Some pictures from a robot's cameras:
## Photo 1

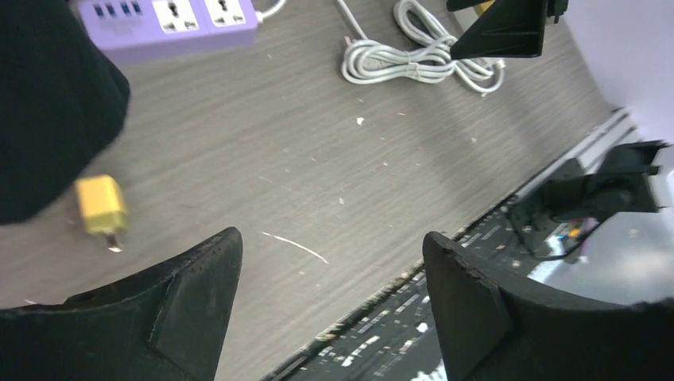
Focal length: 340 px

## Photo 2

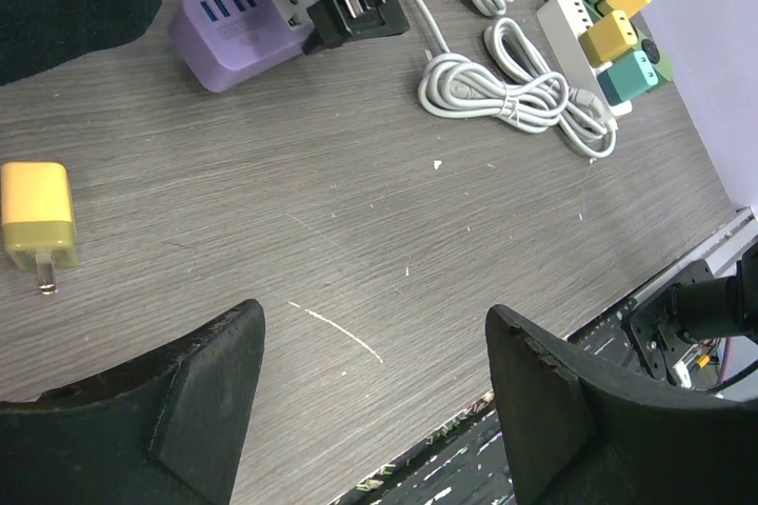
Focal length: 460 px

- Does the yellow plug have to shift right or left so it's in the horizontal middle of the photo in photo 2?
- right
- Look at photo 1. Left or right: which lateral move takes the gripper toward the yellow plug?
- left
